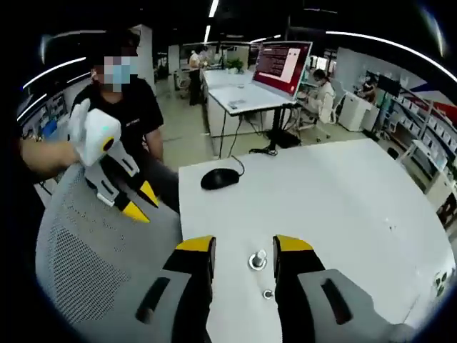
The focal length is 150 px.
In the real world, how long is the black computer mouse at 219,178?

11.1cm

